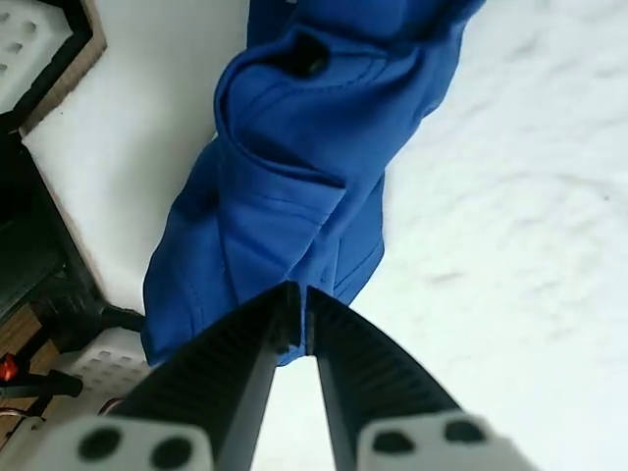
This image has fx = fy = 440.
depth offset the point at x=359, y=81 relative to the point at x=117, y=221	-8.2 cm
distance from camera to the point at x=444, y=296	23.1 cm
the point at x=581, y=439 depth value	27.6 cm
